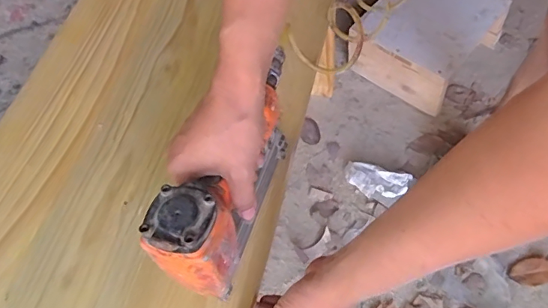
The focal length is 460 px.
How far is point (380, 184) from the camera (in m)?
0.95
